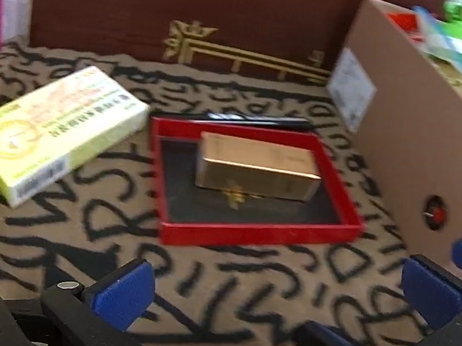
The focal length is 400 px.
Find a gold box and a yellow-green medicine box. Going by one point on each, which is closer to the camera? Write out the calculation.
Gold box: pixel (241, 165), depth ≈ 26.5 cm
Yellow-green medicine box: pixel (32, 141), depth ≈ 21.9 cm
Comparison: 21.9 < 26.5
Closer to the camera: yellow-green medicine box
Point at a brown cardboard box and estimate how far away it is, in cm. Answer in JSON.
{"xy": [426, 148], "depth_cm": 29.1}
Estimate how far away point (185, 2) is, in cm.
38.1
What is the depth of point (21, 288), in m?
0.162
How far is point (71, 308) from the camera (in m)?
0.081
